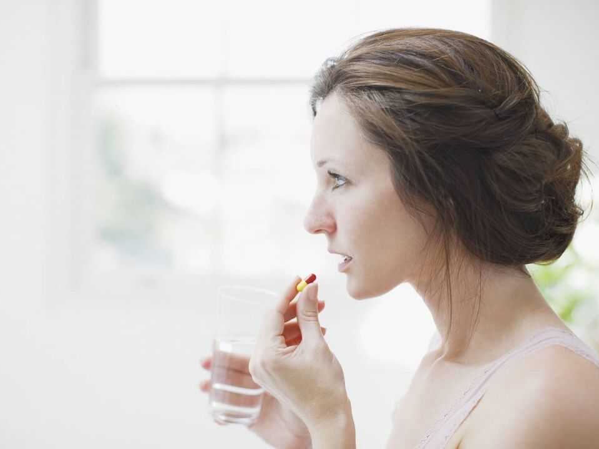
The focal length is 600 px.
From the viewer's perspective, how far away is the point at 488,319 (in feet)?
2.95

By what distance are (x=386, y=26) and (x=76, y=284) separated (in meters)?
1.90

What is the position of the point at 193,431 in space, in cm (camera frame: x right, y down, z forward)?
(-48, 94, 270)

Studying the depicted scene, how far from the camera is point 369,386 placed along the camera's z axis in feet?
8.72

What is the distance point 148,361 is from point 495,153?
224 centimetres

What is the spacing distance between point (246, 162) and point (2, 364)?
1.48m

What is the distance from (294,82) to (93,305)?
4.62 ft

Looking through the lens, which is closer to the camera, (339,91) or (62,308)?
(339,91)

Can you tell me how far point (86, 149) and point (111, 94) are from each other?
0.29 meters

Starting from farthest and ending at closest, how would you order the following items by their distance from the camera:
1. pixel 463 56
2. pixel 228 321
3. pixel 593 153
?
pixel 593 153 → pixel 228 321 → pixel 463 56

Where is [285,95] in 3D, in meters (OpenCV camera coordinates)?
(-0.07, -0.62, 2.84)

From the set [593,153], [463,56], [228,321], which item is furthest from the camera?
[593,153]

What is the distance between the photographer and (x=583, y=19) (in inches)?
103

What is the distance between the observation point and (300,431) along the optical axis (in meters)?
1.16

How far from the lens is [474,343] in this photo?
922 mm

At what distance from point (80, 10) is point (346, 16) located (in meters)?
1.26

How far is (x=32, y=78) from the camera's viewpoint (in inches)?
109

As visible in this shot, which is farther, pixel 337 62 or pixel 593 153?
pixel 593 153

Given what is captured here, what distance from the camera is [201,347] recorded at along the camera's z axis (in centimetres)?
271

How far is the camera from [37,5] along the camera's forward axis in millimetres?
2771

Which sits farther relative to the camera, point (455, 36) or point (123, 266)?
point (123, 266)

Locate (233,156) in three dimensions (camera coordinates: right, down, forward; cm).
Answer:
(-32, -33, 286)

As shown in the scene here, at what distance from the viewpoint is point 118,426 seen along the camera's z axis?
274 centimetres
